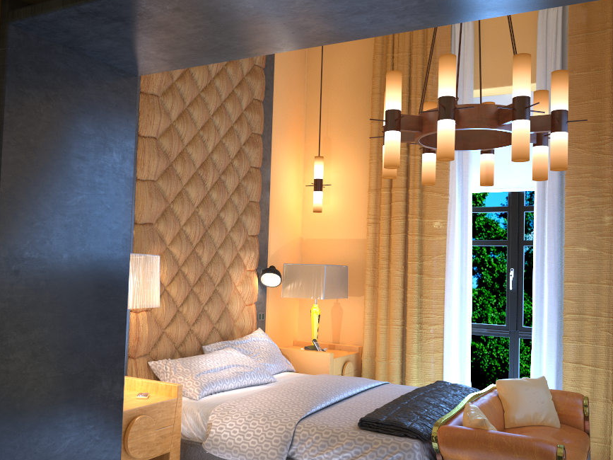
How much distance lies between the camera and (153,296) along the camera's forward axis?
11.5ft

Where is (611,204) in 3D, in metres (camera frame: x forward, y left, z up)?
(4.85, -2.33, 0.20)

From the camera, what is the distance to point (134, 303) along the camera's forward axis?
11.0ft

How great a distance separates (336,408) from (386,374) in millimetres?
1863

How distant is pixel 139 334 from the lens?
4.09m

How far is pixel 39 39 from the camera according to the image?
206 cm

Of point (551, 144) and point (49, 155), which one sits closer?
point (49, 155)

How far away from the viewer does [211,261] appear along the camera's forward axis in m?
4.82

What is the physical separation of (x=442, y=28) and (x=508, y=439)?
12.4 feet

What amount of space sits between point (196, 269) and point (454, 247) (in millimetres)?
2212

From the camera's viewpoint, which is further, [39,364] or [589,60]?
[589,60]

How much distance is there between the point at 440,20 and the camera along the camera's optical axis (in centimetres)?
186

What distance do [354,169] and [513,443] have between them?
11.5ft

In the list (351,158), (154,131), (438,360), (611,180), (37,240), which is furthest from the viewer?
(351,158)

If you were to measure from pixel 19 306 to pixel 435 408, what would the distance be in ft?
8.19

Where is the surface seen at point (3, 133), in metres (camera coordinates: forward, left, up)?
(1.94, 0.94, 0.30)

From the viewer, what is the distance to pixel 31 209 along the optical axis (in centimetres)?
203

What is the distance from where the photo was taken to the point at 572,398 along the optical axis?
4.19 metres

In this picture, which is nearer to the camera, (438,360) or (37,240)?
(37,240)

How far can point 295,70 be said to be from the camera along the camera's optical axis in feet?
20.3

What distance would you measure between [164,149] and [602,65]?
342 centimetres

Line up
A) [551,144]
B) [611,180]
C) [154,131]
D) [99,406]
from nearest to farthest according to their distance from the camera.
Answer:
1. [99,406]
2. [551,144]
3. [154,131]
4. [611,180]

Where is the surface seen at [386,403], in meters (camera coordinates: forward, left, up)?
(3.72, -0.47, -1.03)
